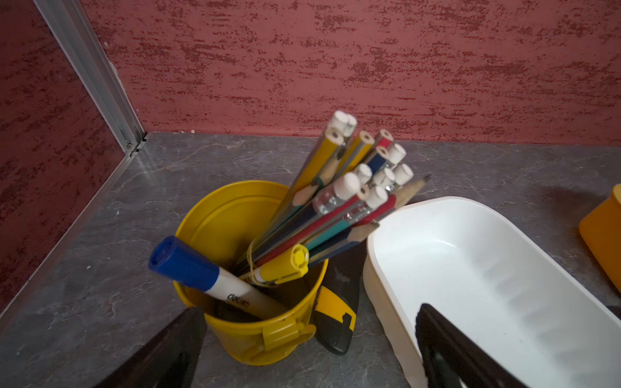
Camera view: the empty white storage box at (470,268) left or right of the gripper?
right
What's the along-axis gap between the gripper tips and the empty white storage box at (470,268)? A rough figure will do.
129 mm
